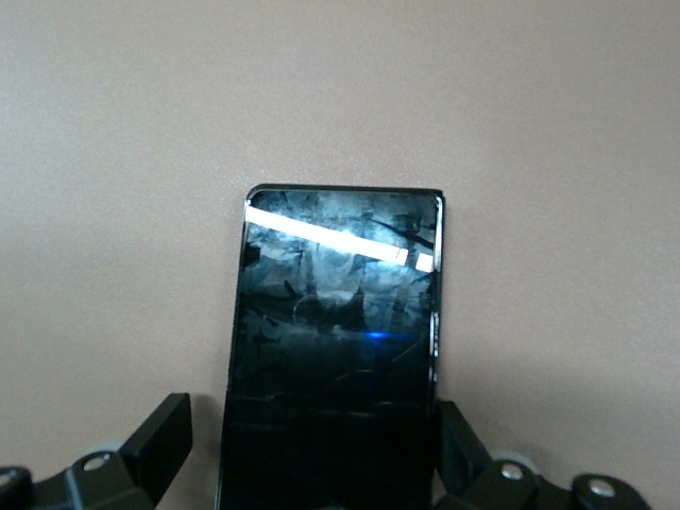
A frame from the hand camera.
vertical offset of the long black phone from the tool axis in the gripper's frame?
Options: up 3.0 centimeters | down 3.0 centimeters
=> up 3.0 centimeters
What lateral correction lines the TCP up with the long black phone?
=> right 0.8 centimeters
